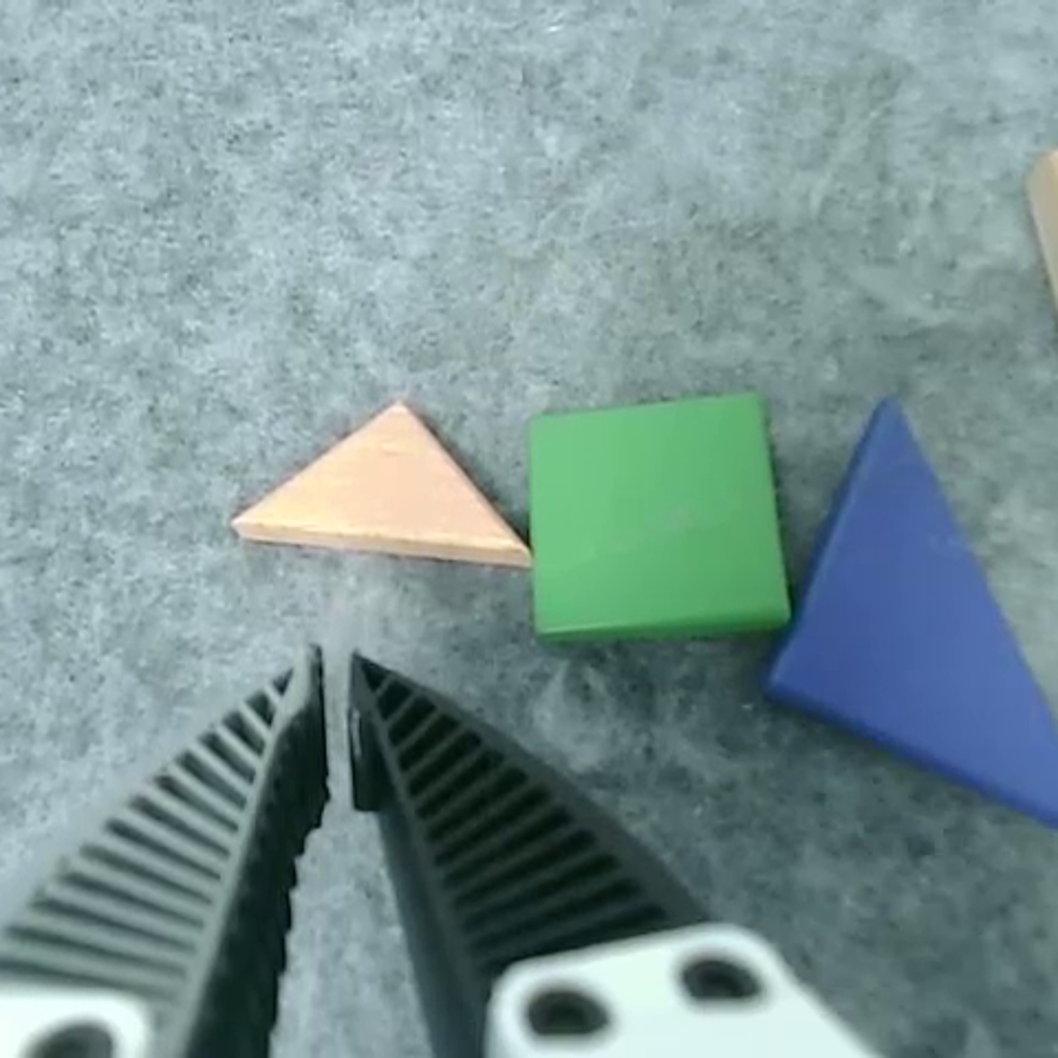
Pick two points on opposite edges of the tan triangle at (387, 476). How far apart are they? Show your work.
Physical size: about 2.7 cm
Edge pixels: (380, 552), (396, 401)
Size in pixels = sqrt((396 - 380)^2 + (552 - 401)^2) = 152 px
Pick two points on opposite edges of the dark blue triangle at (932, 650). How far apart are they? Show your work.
Physical size: about 3.2 cm
Edge pixels: (806, 714), (1001, 616)
Size in pixels = sqrt((1001 - 806)^2 + (714 - 616)^2) = 218 px
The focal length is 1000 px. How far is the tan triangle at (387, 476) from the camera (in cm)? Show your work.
Distance from the camera = focal length * physical size / size in pixels = 1000 * 2.7 / 152 = 17.8 cm
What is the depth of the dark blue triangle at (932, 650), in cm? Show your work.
Distance from the camera = focal length * physical size / size in pixels = 1000 * 3.2 / 218 = 14.7 cm
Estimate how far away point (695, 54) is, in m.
0.186
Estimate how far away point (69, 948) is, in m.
0.083
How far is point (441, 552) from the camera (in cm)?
16.4
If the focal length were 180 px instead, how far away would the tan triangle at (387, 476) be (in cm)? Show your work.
Distance from the camera = focal length * physical size / size in pixels = 180 * 2.7 / 152 = 3.2 cm
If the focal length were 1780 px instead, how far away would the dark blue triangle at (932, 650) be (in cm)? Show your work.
Distance from the camera = focal length * physical size / size in pixels = 1780 * 3.2 / 218 = 26.1 cm
